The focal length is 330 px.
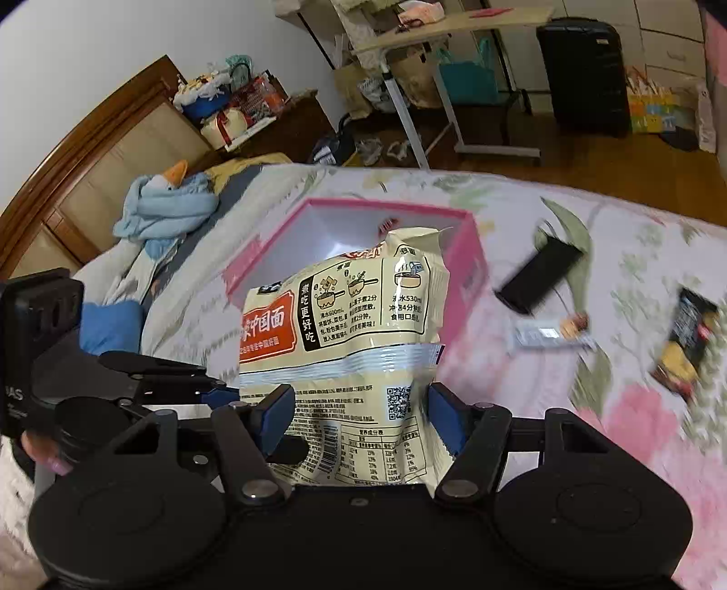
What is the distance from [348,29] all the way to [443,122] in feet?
2.080

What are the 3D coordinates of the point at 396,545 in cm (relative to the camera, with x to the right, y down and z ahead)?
(0.6, 3.6, 4.4)

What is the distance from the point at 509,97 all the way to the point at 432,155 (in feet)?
1.723

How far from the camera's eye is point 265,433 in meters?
0.102

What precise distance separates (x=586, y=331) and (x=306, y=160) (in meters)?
1.310

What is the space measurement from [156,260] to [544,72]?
1810mm

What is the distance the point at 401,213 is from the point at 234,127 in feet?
3.842

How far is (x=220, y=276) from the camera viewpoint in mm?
751

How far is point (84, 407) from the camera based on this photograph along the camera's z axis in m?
0.121

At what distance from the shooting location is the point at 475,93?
1212 millimetres

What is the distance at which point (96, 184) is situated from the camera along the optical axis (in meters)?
0.954

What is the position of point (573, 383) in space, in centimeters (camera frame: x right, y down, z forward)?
(21.7, 6.9, 29.1)

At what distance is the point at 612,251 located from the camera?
0.346 metres

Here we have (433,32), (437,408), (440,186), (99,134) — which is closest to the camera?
(437,408)

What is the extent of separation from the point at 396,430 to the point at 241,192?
104.9cm

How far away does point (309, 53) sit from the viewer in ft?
4.857

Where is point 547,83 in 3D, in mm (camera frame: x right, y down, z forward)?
(904, -1121, 1149)

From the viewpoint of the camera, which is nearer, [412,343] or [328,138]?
[412,343]

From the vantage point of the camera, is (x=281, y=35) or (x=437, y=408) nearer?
(x=437, y=408)

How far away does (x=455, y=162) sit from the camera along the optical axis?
1322 mm

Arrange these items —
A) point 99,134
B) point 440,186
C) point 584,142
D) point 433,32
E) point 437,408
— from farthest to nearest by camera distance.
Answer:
1. point 584,142
2. point 99,134
3. point 433,32
4. point 440,186
5. point 437,408

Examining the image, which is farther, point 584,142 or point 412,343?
point 584,142

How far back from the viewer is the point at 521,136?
127.1 cm
